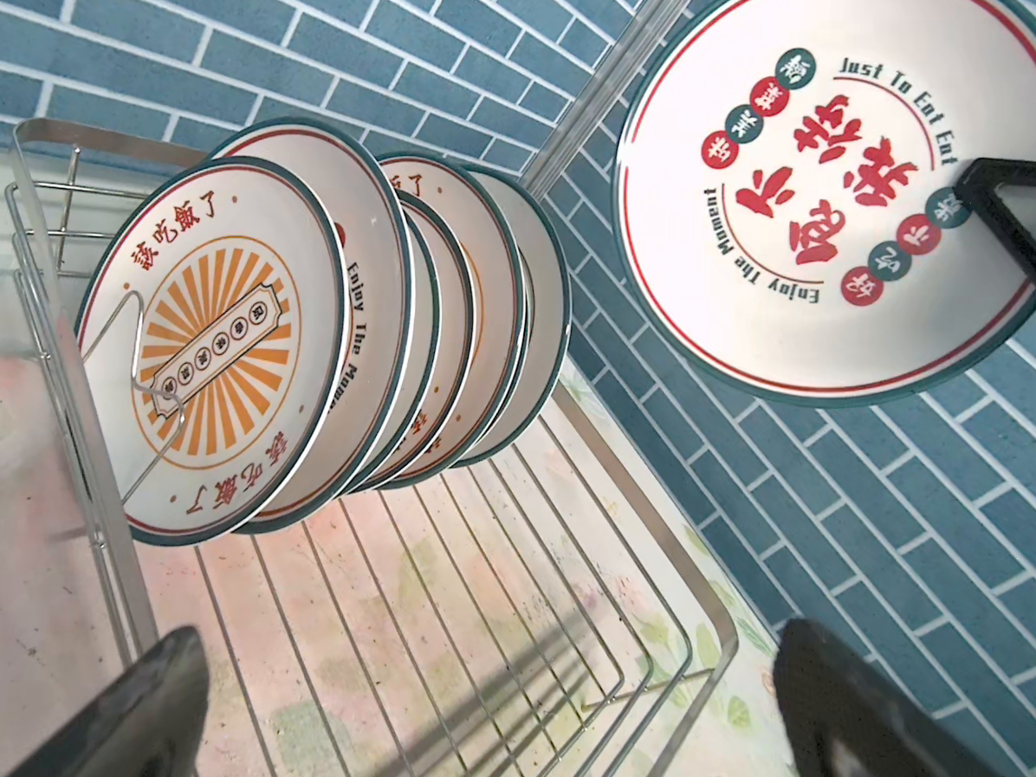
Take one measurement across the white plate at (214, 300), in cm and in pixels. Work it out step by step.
Actual size ≈ 17.7 cm
Edge pixels: (178, 176), (263, 504)
Size in the image = √((263 − 178)² + (504 − 176)²) = 339 px
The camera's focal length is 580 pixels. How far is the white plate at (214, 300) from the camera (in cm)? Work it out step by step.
Distance from the camera = focal length × actual size ÷ size in the image = 580 × 17.7 ÷ 339 = 30.3 cm
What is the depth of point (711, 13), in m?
0.266
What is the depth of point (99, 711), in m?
0.071
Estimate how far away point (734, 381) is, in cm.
28.1
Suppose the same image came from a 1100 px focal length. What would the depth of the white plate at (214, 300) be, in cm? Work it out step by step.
Distance from the camera = focal length × actual size ÷ size in the image = 1100 × 17.7 ÷ 339 = 57.4 cm
